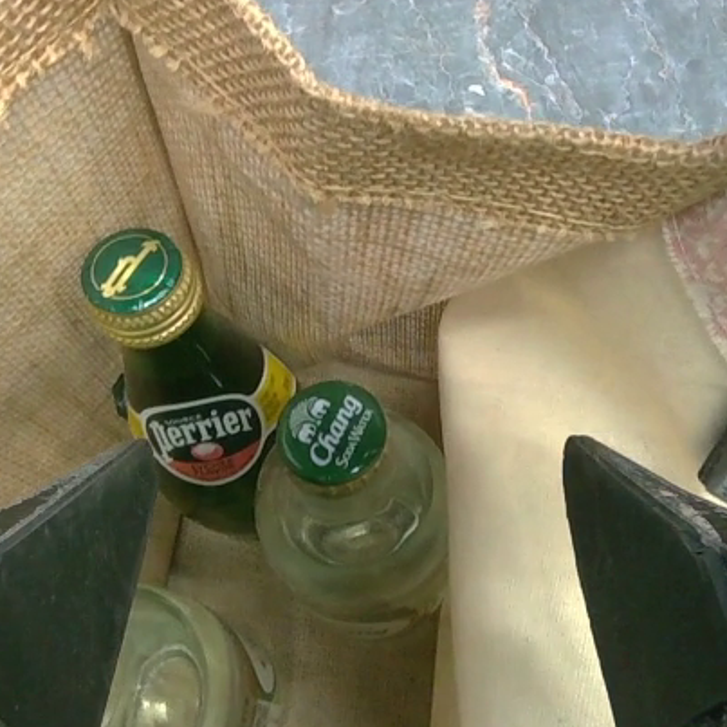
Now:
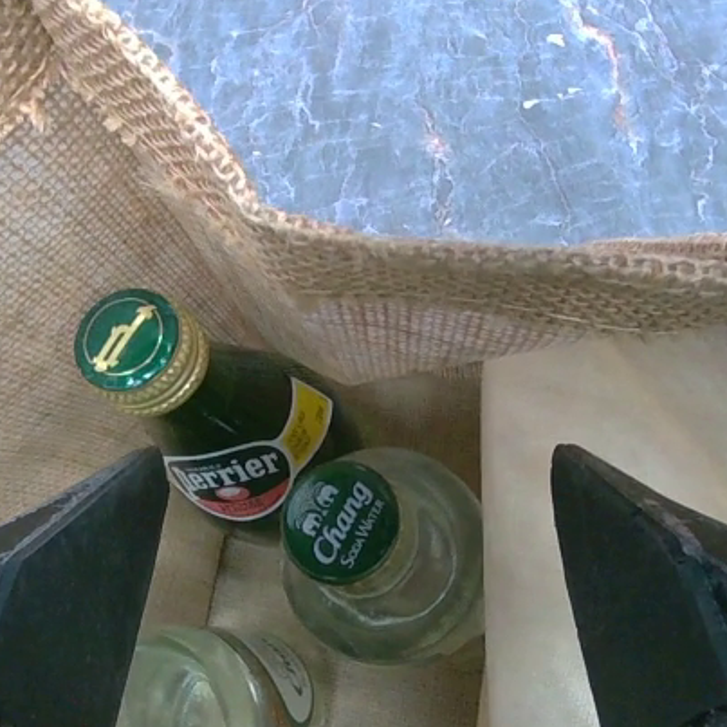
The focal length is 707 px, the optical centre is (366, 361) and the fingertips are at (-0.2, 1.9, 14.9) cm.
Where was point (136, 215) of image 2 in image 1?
[140, 169]
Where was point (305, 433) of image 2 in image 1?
[275, 397]
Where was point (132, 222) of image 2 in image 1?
[137, 176]
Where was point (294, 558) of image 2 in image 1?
[294, 462]
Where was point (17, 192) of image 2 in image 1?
[55, 118]
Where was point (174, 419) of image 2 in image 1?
[161, 360]
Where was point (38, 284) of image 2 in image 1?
[55, 218]
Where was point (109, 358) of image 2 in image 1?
[116, 284]
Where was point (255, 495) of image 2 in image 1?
[228, 454]
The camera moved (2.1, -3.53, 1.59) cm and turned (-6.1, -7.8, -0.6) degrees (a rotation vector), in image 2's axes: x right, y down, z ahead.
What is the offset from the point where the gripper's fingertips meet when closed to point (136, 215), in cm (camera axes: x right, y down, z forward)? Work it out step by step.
In image 1: (140, 169)
Lens distortion: small
With the camera's turn undone = (140, 169) rotated by (6.1, 7.8, 0.6) degrees = (239, 92)
Disparity in y = 92 - 215 = -123 px
Pixels from centre = 92 - 361 = -269 px
Depth = (focal length * move down - pixels from centre * move ahead) / disparity = (707 * (-3.53) - (-269) * 1.59) / (-123) = (-2495.71 - (-427.71)) / (-123) = -2068 / (-123) = 16.8 cm
Right of the camera = (x - centre x) * depth / focal length = (136 - 366) * 16.8 / 707 = -5.5 cm
Down from the camera = (y - centre y) * depth / focal length = (215 - 361) * 16.8 / 707 = -3.5 cm
Offset = (right, down, depth) - fingertips = (-5.5, -3.5, 16.8) - (-0.2, 1.9, 14.9) = (-5.3, -5.4, 1.9) cm
Between the fingers? no
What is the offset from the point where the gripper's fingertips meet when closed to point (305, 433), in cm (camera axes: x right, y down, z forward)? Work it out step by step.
In image 1: (275, 397)
Lens distortion: small
With the camera's turn undone = (275, 397) rotated by (6.1, 7.8, 0.6) degrees = (372, 321)
Disparity in y = 321 - 433 = -112 px
Pixels from centre = 321 - 361 = -40 px
Depth = (focal length * move down - pixels from centre * move ahead) / disparity = (707 * (-3.53) - (-40) * 1.59) / (-112) = (-2495.71 - (-63.6)) / (-112) = -2432.11 / (-112) = 21.7 cm
Right of the camera = (x - centre x) * depth / focal length = (305 - 366) * 21.7 / 707 = -1.9 cm
Down from the camera = (y - centre y) * depth / focal length = (433 - 361) * 21.7 / 707 = 2.2 cm
Offset = (right, down, depth) - fingertips = (-1.9, 2.2, 21.7) - (-0.2, 1.9, 14.9) = (-1.7, 0.3, 6.8) cm
Between the fingers? no
